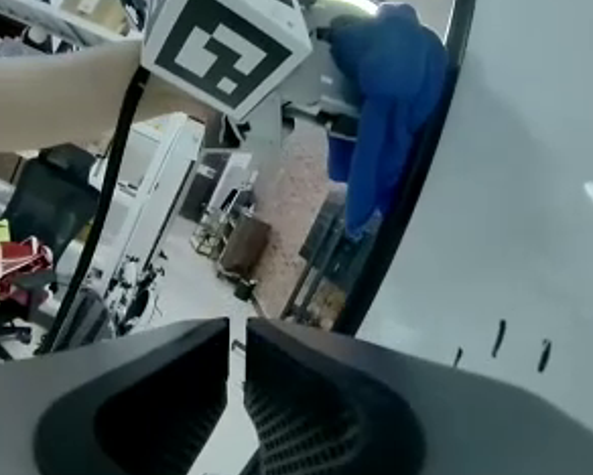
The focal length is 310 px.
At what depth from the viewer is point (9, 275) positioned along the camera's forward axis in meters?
0.96

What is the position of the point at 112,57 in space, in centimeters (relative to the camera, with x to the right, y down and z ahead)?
(-13.2, -12.8, 17.3)

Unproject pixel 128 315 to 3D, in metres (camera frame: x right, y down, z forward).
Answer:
(-1.117, 0.576, 1.933)

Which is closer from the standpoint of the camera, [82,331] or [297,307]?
[82,331]

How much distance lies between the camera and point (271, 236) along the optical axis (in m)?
4.29

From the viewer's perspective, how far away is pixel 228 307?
3535 millimetres

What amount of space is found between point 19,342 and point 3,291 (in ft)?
2.04

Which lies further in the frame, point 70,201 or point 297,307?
point 297,307

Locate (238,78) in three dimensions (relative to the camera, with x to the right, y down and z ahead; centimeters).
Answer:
(-2.8, -8.1, 14.1)

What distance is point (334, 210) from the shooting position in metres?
2.69

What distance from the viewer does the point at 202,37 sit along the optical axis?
0.12m

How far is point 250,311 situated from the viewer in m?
3.80

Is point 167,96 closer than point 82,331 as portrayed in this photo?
Yes

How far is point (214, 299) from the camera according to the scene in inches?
139.60

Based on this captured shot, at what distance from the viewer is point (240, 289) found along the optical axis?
405.0cm

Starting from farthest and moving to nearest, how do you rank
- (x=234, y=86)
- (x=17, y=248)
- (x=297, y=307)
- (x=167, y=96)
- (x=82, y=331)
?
(x=297, y=307) > (x=82, y=331) > (x=17, y=248) > (x=167, y=96) > (x=234, y=86)

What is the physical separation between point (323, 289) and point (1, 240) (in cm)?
233.3

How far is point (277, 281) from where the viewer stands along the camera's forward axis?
3.71 metres

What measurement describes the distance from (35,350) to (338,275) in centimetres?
201.7

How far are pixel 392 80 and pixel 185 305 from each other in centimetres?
315.5

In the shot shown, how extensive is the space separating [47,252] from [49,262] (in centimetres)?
6.8

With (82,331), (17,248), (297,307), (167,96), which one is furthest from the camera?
(297,307)

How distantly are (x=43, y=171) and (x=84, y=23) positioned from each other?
2.800 ft
